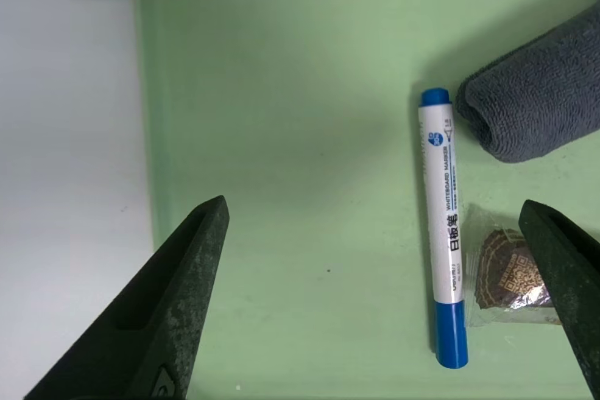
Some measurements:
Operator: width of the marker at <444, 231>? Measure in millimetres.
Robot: Around 15 millimetres across.
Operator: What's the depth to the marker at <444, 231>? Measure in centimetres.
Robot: 19.6 centimetres from the camera.
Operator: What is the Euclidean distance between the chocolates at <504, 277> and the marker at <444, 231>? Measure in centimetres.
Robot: They're about 3.6 centimetres apart.
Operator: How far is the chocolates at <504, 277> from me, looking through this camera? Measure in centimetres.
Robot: It's 18.8 centimetres away.
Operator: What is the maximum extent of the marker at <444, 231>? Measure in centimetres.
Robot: Best guess, 14.5 centimetres.
